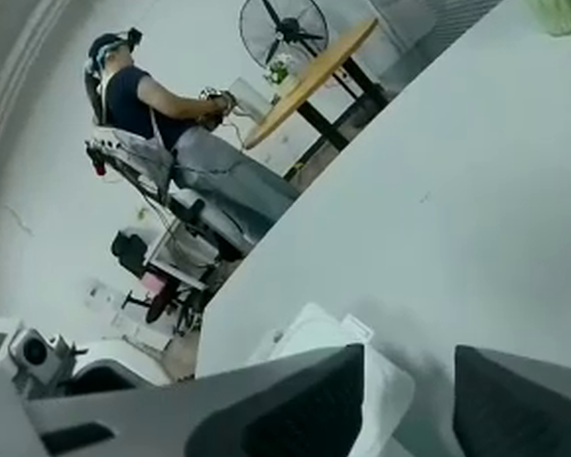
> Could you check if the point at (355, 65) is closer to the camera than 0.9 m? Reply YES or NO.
NO.
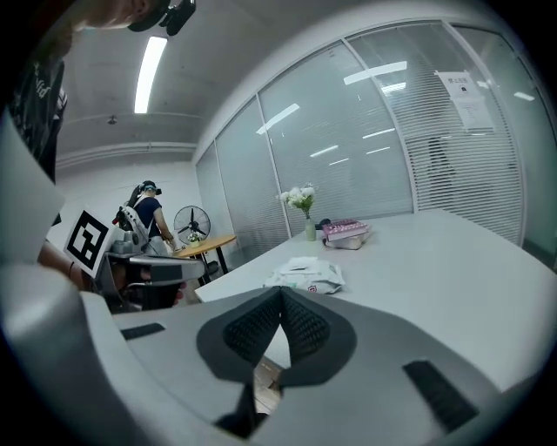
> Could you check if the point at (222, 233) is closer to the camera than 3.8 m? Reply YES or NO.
YES.
